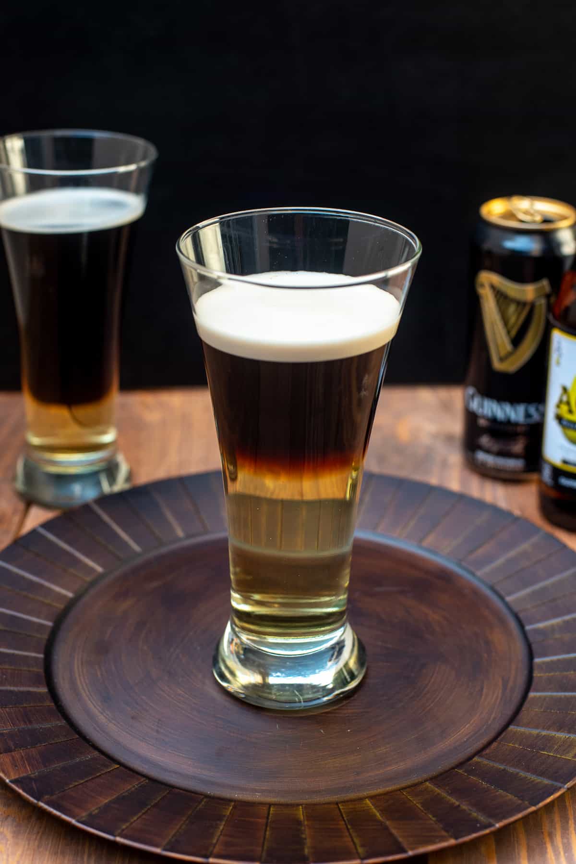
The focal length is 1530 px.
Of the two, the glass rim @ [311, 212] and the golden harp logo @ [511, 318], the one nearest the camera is the glass rim.
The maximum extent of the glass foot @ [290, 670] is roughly 6 cm.
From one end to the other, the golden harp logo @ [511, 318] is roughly 5 cm.
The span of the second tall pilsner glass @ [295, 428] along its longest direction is 20 cm.
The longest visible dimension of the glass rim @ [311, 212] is 9 cm.
